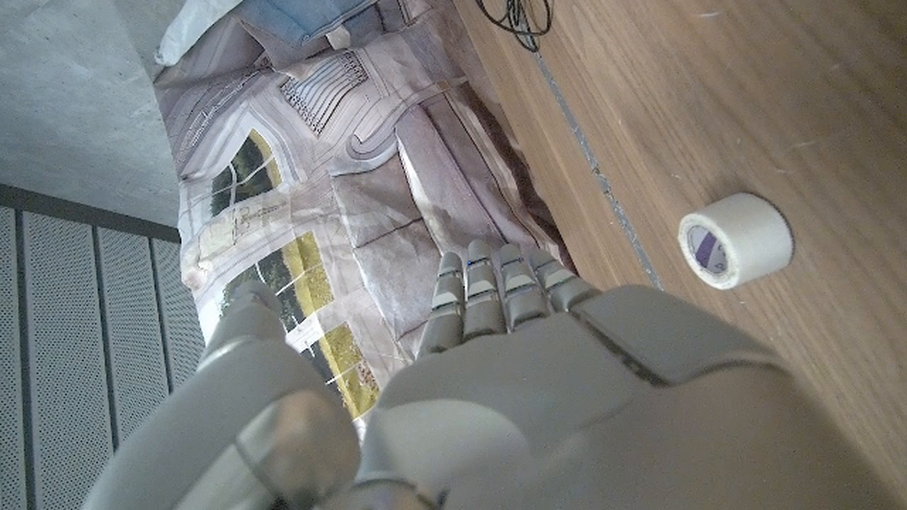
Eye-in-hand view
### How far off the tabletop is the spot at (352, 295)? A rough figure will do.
~39cm.

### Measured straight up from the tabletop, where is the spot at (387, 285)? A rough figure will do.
~33cm.

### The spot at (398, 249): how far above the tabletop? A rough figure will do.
~29cm.

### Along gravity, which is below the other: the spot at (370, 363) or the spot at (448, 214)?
The spot at (448, 214).

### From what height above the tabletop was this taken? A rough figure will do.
~13cm.

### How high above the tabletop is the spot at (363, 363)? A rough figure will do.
~41cm.

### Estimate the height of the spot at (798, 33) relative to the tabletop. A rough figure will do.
~0cm.

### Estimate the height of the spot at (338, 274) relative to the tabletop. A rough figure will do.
~41cm.

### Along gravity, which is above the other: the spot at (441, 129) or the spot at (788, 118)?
The spot at (441, 129).

